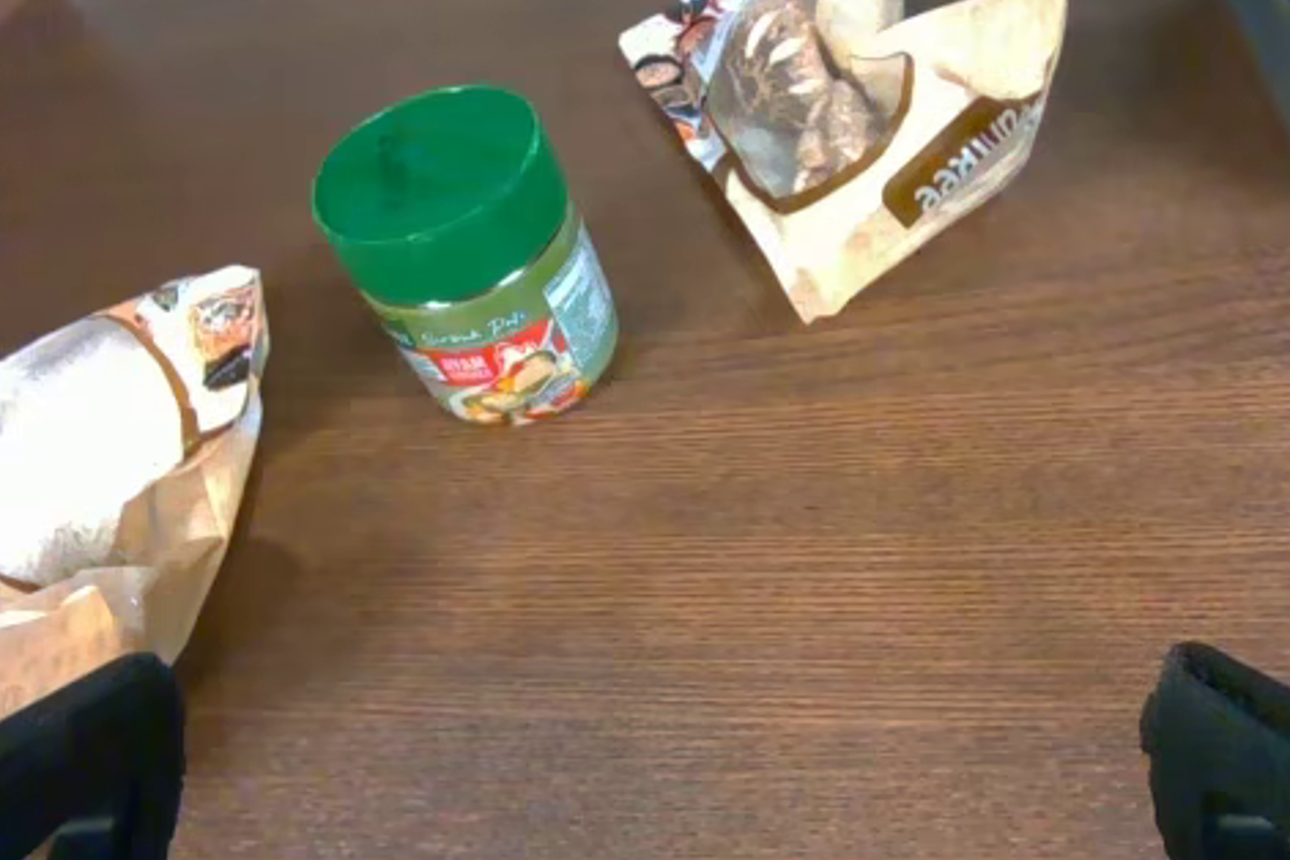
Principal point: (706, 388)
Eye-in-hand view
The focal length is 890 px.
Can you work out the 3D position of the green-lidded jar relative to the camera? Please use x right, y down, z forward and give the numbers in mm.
-67, -47, 228

